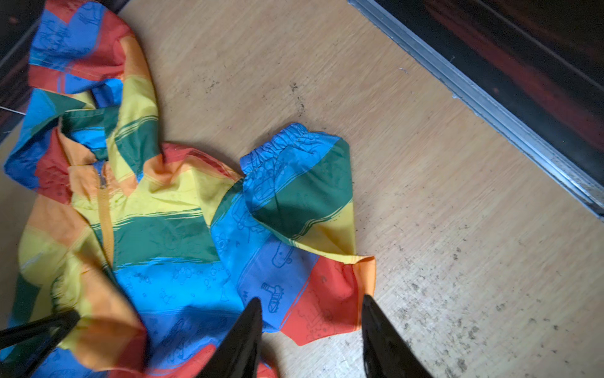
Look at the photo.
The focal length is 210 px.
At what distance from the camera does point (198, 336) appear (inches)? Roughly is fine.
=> 9 in
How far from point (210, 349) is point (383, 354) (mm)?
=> 233 mm
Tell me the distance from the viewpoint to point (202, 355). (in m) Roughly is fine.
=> 0.23 m
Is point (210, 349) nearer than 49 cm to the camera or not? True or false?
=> true
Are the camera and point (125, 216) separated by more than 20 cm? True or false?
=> true
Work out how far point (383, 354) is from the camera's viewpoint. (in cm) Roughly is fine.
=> 6 cm
